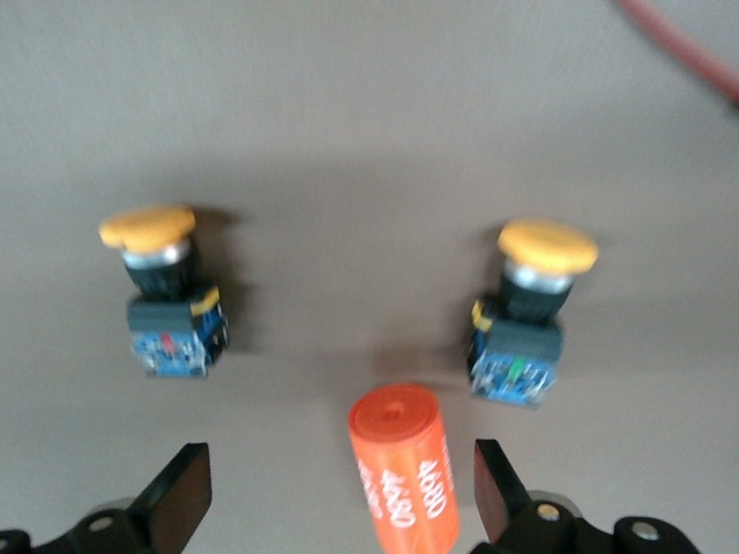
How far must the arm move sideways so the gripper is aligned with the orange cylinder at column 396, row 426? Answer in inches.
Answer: For the orange cylinder at column 396, row 426: 0.8 in to the right.
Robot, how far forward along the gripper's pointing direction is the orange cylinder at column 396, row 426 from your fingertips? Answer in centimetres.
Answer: Roughly 4.5 cm ahead of the tips.
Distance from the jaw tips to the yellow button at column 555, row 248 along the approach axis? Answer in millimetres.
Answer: Looks like 17 mm.
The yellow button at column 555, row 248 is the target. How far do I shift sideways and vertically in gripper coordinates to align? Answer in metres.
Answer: To line the gripper up with the yellow button at column 555, row 248 in its own frame, it should move 0.082 m to the right and 0.074 m up.
